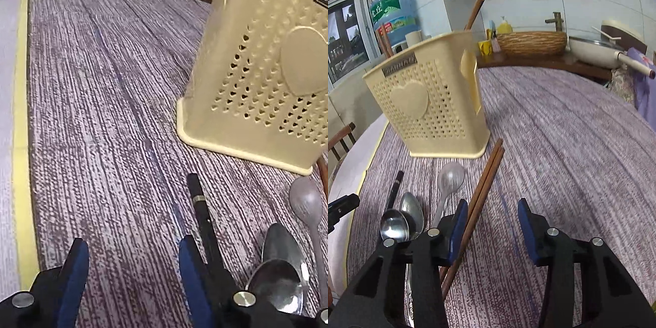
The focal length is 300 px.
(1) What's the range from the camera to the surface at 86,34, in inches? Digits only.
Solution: 12.4
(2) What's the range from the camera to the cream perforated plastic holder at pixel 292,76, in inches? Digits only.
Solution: 7.0
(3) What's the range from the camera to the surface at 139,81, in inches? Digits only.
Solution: 10.6
